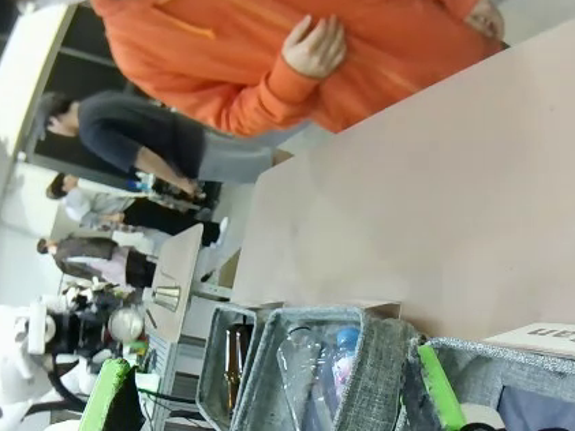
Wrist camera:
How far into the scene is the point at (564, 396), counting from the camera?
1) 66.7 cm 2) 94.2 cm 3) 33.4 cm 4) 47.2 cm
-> 3) 33.4 cm
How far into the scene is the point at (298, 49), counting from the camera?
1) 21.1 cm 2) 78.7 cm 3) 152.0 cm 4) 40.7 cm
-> 2) 78.7 cm
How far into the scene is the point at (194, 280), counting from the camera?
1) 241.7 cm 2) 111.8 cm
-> 1) 241.7 cm
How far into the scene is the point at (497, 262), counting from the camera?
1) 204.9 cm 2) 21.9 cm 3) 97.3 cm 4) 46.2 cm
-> 4) 46.2 cm
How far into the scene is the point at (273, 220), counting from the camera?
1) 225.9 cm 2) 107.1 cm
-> 2) 107.1 cm
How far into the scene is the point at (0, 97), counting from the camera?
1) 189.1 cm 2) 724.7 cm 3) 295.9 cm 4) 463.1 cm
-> 4) 463.1 cm
